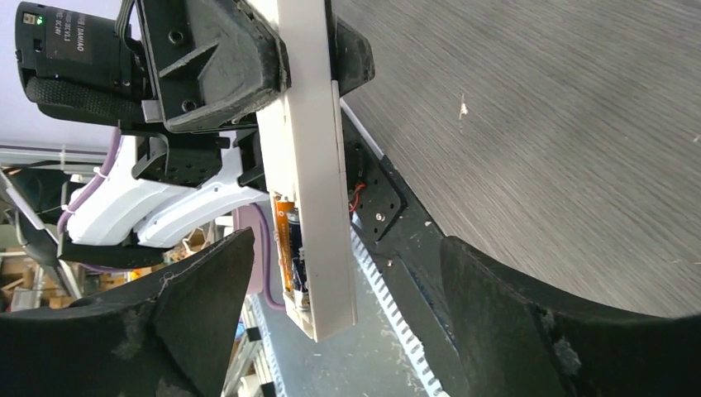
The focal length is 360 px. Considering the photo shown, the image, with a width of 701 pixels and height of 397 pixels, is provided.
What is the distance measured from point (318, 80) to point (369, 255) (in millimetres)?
338

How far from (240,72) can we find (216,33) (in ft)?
0.082

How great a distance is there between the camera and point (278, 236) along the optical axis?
0.144 meters

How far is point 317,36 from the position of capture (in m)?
0.116

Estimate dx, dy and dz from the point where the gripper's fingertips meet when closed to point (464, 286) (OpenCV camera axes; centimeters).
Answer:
(4.0, 1.1, -3.4)

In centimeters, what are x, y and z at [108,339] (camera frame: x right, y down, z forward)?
(-4.2, 2.4, 6.1)

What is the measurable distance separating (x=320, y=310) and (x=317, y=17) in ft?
0.340

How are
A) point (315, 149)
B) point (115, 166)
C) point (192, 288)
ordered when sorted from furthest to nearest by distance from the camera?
point (115, 166) > point (315, 149) > point (192, 288)

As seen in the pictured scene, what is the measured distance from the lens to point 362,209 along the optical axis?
1.444 feet

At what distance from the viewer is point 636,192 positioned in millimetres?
221

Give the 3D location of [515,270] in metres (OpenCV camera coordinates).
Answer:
(0.046, 0.020, 0.100)

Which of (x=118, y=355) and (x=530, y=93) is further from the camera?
(x=530, y=93)

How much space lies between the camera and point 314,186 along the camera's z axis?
126 mm

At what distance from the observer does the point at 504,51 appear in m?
0.296

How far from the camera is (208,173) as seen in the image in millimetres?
313

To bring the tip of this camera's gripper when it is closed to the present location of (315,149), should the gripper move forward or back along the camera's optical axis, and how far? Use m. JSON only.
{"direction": "back", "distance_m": 0.026}

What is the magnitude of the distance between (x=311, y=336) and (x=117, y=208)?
0.314 meters

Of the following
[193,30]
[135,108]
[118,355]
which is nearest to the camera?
[118,355]

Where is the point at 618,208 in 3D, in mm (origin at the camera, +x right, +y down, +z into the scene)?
(172, 6, 229)

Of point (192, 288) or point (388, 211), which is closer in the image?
point (192, 288)

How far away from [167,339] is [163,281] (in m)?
0.015

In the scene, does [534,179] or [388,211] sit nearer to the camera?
[534,179]

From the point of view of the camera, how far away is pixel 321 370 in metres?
0.529

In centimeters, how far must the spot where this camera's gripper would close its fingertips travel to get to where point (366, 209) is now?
28.5

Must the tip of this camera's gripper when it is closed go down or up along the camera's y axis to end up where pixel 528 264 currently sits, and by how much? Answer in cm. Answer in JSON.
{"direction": "down", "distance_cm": 3.3}

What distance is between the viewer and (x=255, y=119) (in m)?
0.175

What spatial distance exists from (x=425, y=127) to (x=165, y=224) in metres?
0.315
